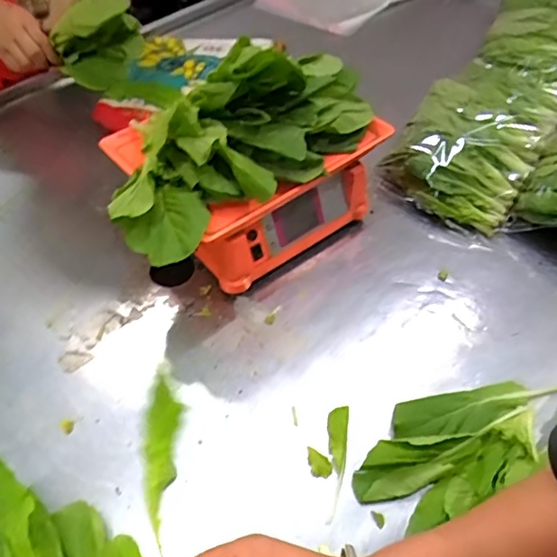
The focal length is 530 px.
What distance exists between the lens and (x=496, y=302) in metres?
0.642

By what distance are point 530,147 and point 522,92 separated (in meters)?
0.105

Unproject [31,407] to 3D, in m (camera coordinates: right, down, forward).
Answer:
(-0.266, 0.139, 0.571)

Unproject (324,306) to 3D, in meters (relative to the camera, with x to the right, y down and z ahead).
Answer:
(0.055, 0.035, 0.645)

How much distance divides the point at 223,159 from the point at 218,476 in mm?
325

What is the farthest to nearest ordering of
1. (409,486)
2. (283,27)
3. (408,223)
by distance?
(283,27) → (408,223) → (409,486)

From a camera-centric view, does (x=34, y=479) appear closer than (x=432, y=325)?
Yes

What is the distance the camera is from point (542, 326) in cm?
62.8

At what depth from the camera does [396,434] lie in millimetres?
535

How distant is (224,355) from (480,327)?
0.996 feet

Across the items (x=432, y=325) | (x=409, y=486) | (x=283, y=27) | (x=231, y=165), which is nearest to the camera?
(x=409, y=486)

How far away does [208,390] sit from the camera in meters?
0.583

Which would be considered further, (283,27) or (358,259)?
(283,27)

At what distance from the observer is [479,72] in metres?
0.805

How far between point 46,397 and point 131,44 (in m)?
0.472

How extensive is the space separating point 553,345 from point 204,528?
44.0 centimetres

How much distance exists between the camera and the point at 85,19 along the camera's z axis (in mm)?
646

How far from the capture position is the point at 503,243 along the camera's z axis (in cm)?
70.4

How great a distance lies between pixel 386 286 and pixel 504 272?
15.4cm

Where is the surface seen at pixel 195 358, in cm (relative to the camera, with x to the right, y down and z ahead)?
(-9.6, 9.2, 61.0)

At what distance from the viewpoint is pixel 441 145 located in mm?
710

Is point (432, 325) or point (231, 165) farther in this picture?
point (432, 325)

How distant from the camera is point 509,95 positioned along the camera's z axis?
75.2cm
